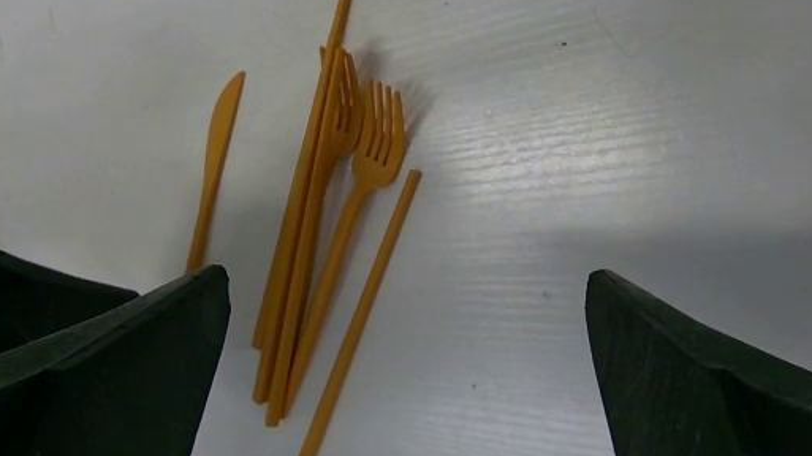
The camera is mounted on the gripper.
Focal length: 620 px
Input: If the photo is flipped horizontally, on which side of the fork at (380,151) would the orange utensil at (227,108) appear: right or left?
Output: right
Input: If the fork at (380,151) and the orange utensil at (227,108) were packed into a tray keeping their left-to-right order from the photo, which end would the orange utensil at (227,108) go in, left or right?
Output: left
